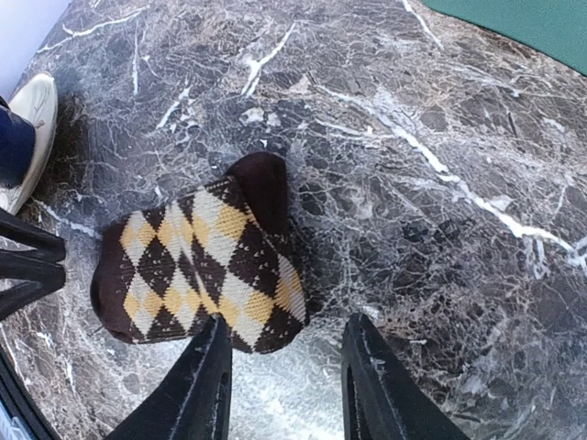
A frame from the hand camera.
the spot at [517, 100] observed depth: 5.7 inches.
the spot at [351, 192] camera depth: 6.5 inches.
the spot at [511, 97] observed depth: 5.8 inches.
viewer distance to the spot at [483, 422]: 4.6 inches.
